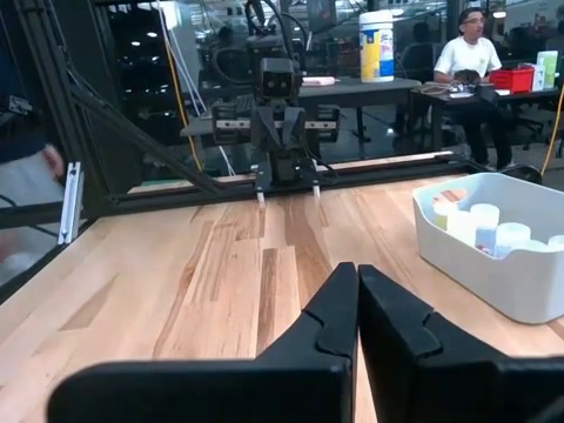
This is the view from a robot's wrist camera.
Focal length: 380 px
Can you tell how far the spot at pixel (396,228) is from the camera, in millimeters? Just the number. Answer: 552
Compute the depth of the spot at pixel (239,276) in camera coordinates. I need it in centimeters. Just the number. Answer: 48.8
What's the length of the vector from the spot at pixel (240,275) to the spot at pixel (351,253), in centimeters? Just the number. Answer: 14.9
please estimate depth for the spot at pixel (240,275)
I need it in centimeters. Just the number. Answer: 48.8
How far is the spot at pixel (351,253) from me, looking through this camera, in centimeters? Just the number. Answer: 50.2
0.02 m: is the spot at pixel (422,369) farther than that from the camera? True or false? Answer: true
